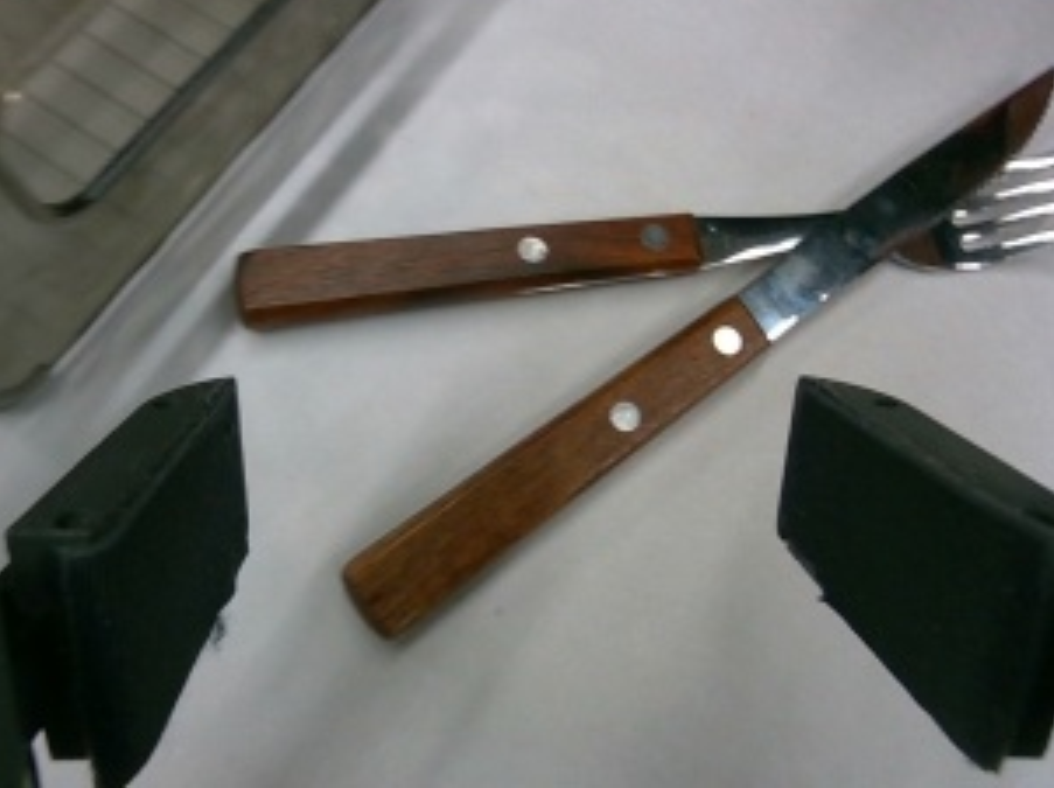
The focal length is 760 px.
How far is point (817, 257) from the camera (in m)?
0.168
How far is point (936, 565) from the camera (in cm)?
7.5
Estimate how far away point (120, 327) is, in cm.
16.0
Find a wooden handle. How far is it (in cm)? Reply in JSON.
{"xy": [407, 572], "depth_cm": 13.9}
